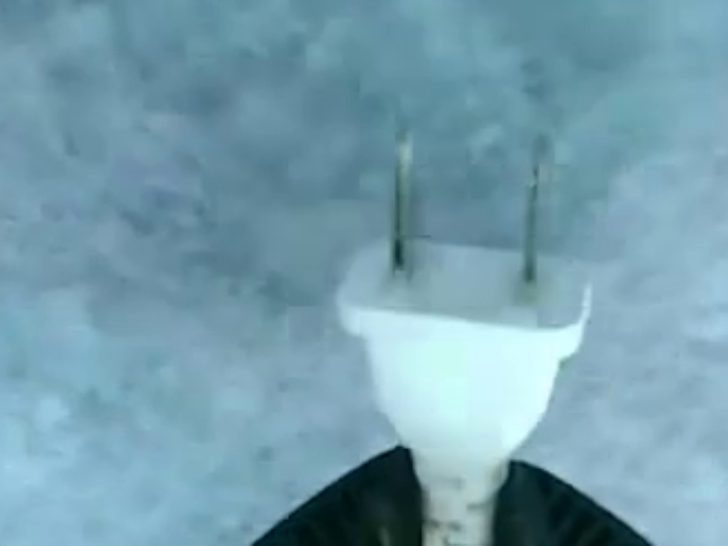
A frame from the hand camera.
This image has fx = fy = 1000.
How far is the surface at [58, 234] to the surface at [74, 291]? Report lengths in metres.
0.013m

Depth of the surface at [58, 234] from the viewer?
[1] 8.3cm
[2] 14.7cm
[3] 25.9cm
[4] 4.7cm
2

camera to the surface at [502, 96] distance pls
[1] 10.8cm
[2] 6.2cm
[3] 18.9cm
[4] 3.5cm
1

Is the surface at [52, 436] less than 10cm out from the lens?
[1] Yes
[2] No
2

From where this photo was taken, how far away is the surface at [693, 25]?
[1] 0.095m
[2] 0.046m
1

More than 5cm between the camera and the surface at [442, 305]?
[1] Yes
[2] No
1

